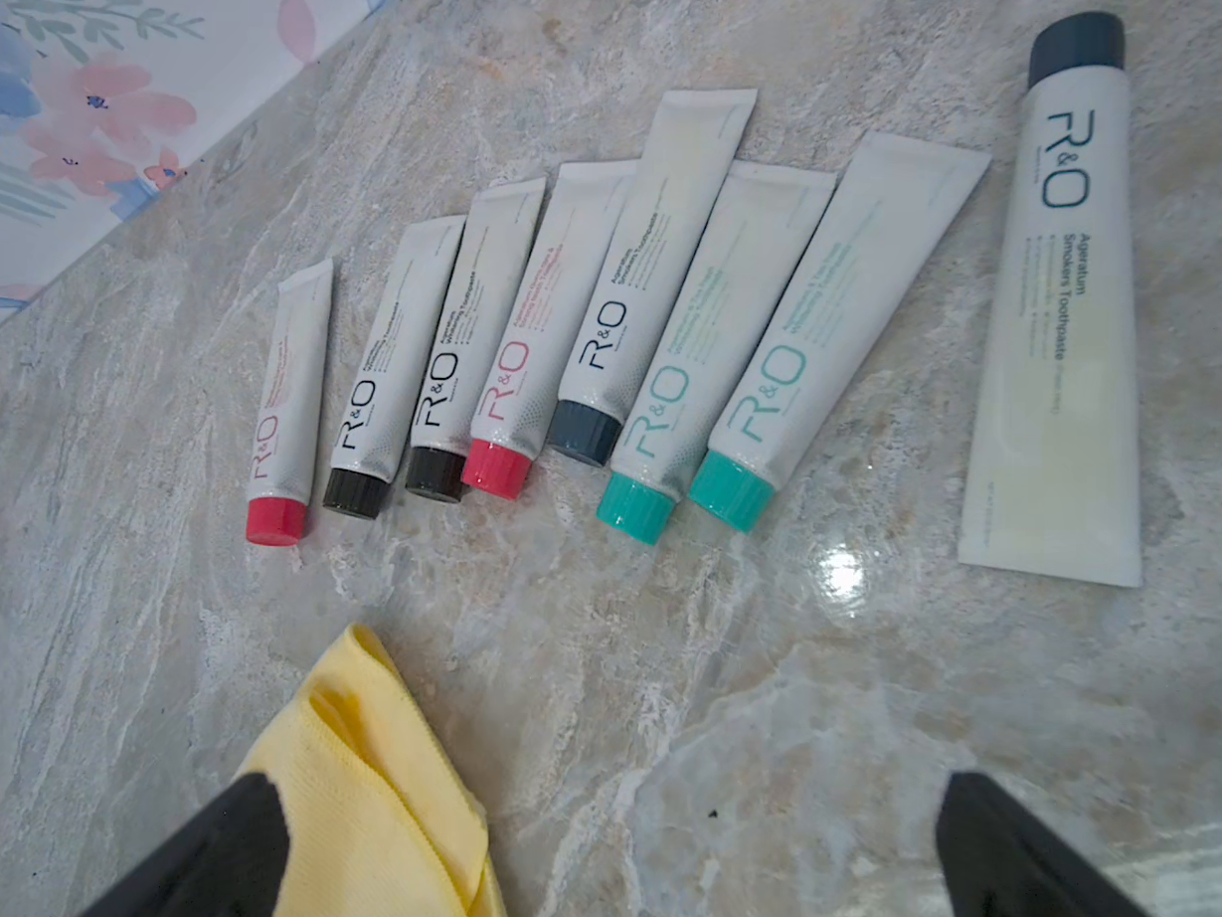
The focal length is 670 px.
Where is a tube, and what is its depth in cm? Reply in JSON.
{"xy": [1050, 515], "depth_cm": 21.6}
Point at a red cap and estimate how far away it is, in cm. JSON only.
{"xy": [493, 469], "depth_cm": 29.8}
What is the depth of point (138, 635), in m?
0.426
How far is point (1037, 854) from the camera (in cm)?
7.5
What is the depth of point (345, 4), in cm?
46.7
